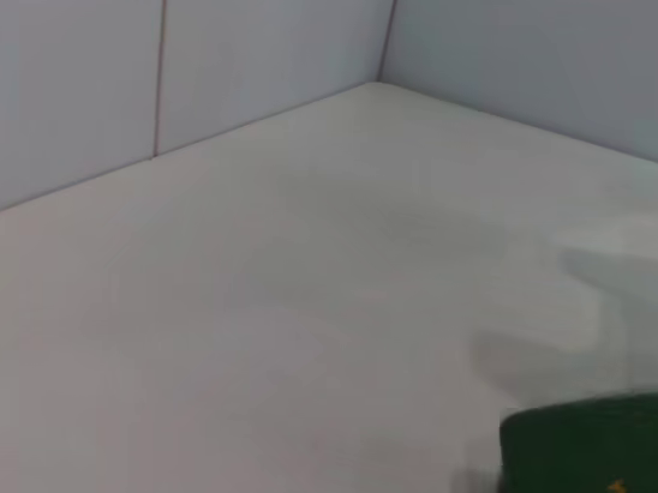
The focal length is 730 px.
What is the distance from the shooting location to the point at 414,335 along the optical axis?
1.242 ft

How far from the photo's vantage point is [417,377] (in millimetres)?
347

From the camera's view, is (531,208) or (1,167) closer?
(1,167)

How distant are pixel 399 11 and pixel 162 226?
0.475 meters

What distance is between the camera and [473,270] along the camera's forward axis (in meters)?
0.457

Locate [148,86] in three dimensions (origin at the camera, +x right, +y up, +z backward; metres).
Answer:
(-0.119, 0.105, -0.483)

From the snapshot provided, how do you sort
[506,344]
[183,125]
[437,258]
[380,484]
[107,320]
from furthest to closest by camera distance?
[183,125]
[437,258]
[506,344]
[107,320]
[380,484]

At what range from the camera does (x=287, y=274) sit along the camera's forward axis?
0.411 metres

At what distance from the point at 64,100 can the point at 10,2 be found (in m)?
0.067

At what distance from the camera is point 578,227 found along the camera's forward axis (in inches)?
21.67

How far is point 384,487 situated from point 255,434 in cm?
5.5

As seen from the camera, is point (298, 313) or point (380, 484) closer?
point (380, 484)

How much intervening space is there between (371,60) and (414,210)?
0.333 meters

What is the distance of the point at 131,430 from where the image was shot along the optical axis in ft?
0.927

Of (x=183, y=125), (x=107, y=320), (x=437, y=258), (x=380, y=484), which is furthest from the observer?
(x=183, y=125)

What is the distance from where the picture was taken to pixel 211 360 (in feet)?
1.081

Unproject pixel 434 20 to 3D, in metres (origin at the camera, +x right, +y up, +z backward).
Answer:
(0.112, 0.241, -0.789)

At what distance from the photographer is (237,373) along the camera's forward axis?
0.324 meters

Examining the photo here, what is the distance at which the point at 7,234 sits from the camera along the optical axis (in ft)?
1.286

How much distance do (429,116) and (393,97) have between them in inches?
2.26

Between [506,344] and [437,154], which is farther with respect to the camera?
[437,154]

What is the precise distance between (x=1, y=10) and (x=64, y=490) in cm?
24.0

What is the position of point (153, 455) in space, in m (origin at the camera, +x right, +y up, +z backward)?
(-0.066, -0.078, -0.273)
